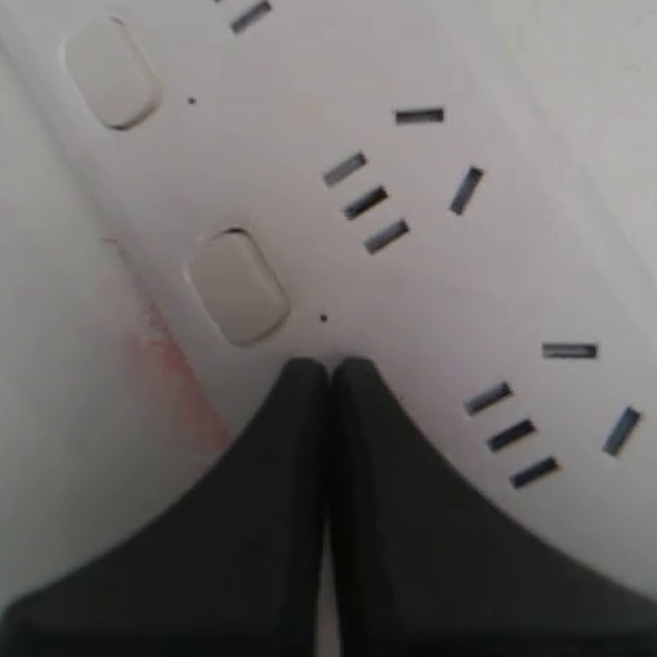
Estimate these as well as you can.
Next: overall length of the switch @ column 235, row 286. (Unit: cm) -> 1.9 cm
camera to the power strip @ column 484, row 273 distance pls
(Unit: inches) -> 4.8 in
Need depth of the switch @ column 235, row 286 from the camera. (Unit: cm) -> 13.3 cm
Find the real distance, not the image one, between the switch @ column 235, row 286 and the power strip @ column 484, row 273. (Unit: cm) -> 4.1 cm
